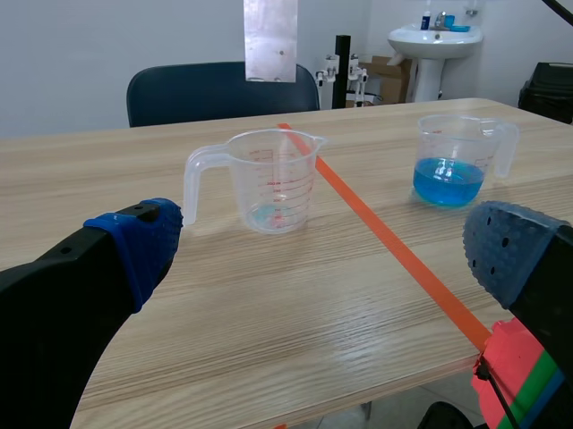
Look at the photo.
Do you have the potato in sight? no
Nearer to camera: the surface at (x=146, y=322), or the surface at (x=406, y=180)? The surface at (x=146, y=322) is closest.
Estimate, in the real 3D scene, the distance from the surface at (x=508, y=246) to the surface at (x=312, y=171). They're about 10.7 in apart.
